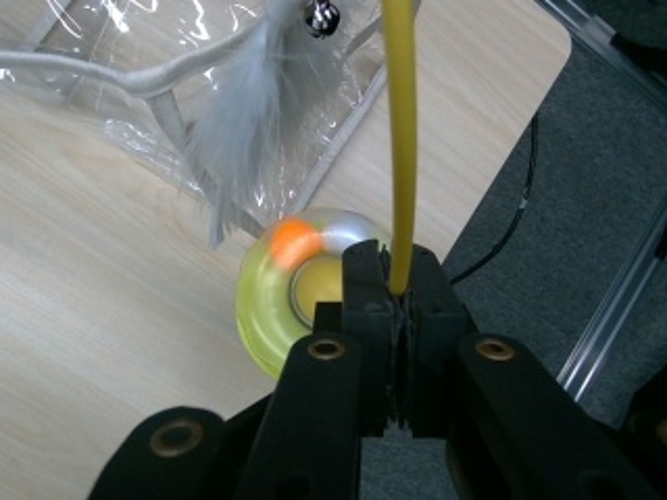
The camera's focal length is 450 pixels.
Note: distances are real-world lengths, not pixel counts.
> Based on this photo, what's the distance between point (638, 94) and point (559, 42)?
977 millimetres
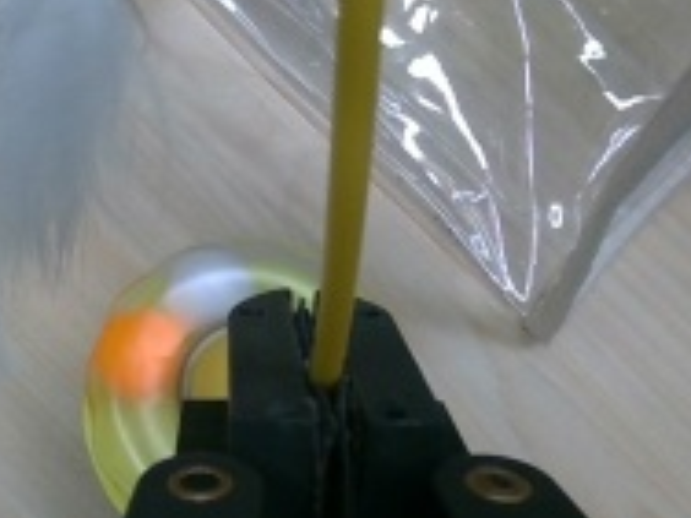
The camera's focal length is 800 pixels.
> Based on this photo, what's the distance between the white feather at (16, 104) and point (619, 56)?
219 millimetres
